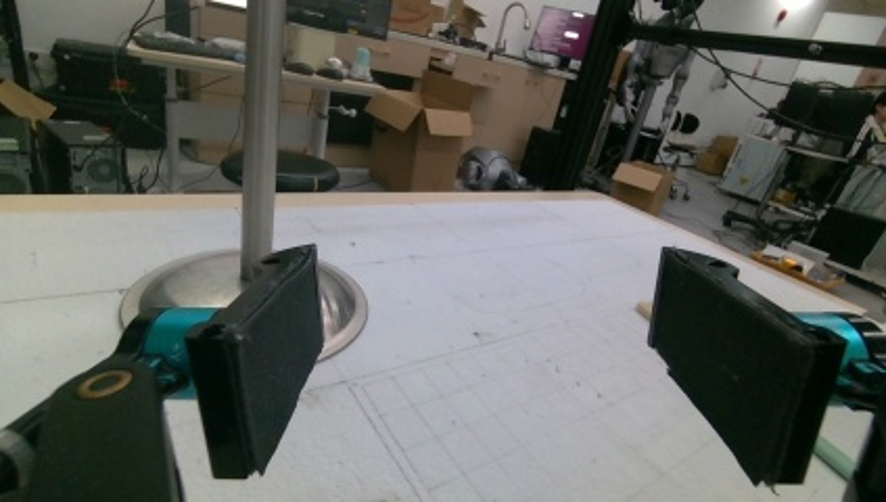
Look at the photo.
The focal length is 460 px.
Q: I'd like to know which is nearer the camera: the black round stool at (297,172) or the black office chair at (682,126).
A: The black round stool.
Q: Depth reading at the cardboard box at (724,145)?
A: Roughly 4597 millimeters.
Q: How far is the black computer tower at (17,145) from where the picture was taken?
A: Roughly 1255 millimeters.
